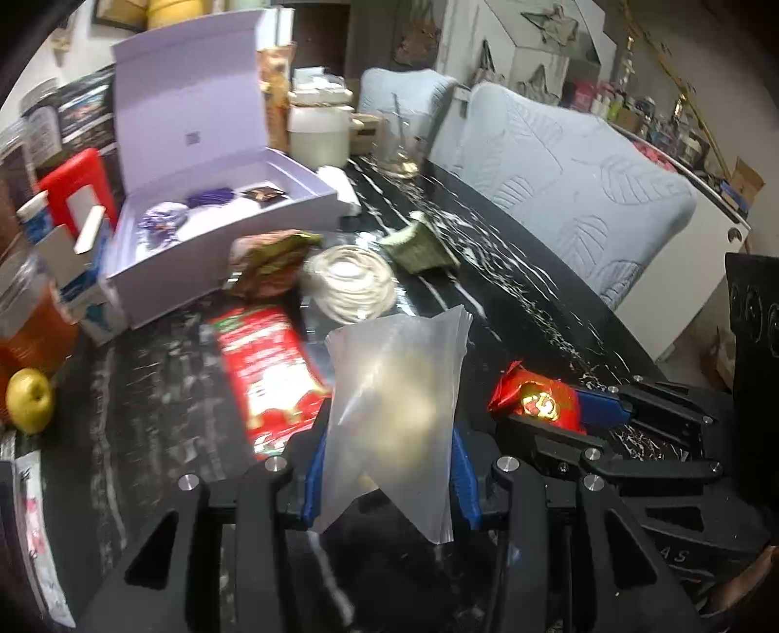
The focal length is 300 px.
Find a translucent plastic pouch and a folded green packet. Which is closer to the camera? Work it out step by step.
Translucent plastic pouch: at (397, 390), depth ≈ 10.7 cm
Folded green packet: at (419, 244), depth ≈ 25.4 cm
Depths: 10.7 < 25.4
Closer: translucent plastic pouch
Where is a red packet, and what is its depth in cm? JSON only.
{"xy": [536, 397], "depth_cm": 12.9}
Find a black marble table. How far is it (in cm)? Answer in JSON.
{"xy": [511, 288], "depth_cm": 27.8}
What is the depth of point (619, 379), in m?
0.216
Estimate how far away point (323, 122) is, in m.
0.345
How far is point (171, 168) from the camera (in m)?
0.281
